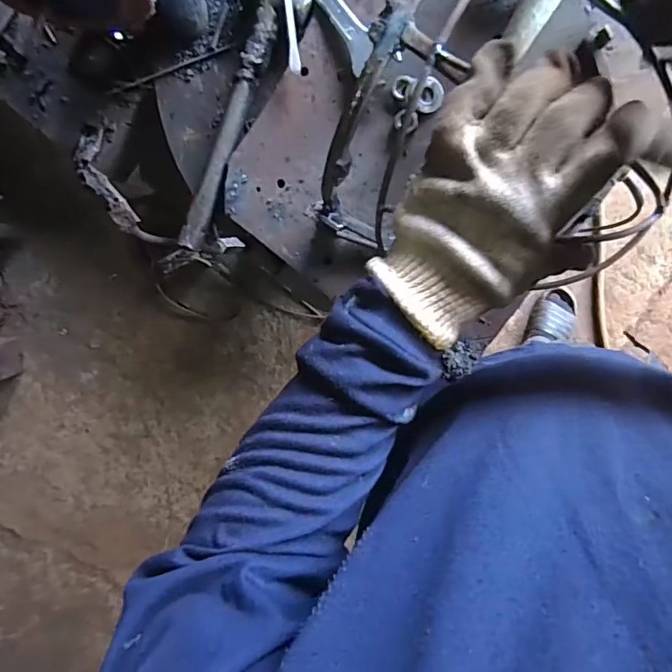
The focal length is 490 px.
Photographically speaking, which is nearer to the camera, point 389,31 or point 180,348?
point 389,31

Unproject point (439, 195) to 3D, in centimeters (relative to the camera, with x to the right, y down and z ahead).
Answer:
(5.9, -8.0, 26.6)

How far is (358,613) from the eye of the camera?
22.1cm

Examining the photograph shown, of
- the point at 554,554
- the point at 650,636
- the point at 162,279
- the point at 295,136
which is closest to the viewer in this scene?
the point at 650,636

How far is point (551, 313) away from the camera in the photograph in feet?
3.773

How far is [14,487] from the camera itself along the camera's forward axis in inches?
58.49

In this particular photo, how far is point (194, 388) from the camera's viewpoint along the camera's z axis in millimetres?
1409

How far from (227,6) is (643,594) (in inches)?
20.17

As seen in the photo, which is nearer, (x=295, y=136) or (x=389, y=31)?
(x=389, y=31)

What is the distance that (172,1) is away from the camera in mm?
379

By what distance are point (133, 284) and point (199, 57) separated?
104.3 centimetres

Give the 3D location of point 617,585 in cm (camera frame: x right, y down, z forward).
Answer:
(11.3, 9.9, 19.2)

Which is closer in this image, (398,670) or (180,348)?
(398,670)

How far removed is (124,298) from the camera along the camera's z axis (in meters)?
1.388

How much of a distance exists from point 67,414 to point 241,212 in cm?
124.7

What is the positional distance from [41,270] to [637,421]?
157.1 cm

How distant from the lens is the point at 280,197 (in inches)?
16.86

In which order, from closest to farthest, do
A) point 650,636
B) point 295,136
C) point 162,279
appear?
point 650,636, point 295,136, point 162,279

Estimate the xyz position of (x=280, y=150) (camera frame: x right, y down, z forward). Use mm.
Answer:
(-47, -162, 422)

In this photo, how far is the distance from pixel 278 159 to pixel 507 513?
333 mm

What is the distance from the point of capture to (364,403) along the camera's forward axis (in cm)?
28.2

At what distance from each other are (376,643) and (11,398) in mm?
1574

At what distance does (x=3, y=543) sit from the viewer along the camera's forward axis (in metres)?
1.561
